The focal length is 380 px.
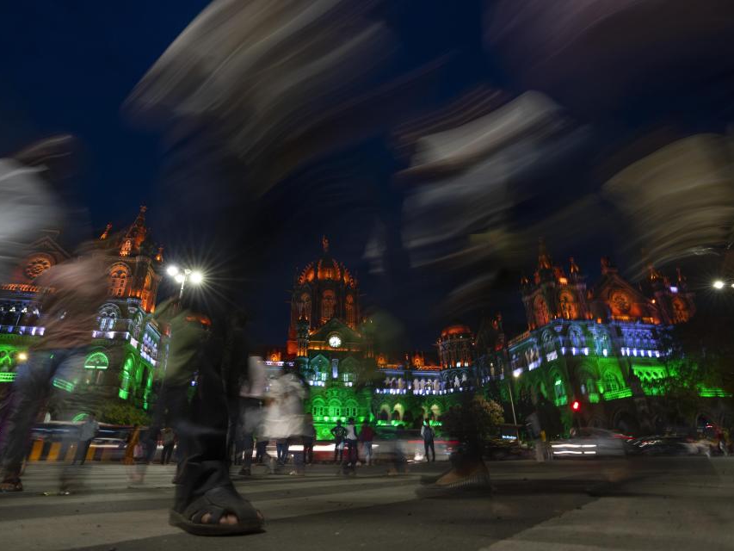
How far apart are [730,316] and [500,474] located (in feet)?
135

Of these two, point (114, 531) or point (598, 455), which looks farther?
point (598, 455)

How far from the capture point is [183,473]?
8.44ft

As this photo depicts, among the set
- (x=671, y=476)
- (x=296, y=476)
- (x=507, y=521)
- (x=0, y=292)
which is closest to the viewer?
(x=507, y=521)

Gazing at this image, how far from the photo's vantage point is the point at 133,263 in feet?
175

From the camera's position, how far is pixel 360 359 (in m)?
66.3

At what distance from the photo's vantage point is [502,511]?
11.0 ft

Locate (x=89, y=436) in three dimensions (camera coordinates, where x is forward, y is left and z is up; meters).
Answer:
(12.55, 9.32, -5.42)

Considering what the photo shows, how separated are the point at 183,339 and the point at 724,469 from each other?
1223 centimetres

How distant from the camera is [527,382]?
64.6 metres

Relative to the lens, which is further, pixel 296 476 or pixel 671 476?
pixel 296 476

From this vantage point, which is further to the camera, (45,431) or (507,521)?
(45,431)

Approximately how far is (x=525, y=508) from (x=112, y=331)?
54239 millimetres

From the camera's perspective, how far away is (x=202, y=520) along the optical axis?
7.77ft

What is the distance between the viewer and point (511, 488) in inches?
213

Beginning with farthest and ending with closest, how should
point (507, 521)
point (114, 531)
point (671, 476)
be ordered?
point (671, 476) > point (507, 521) > point (114, 531)

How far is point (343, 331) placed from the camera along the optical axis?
6788 centimetres

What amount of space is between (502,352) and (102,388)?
63432 mm

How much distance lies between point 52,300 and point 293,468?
434 inches

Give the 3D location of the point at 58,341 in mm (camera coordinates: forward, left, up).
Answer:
(5252, 4347, -932)

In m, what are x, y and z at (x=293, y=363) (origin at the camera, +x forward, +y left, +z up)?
(64.61, 12.49, -14.98)

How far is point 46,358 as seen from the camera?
5249 mm

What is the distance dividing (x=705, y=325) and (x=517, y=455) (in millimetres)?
26223
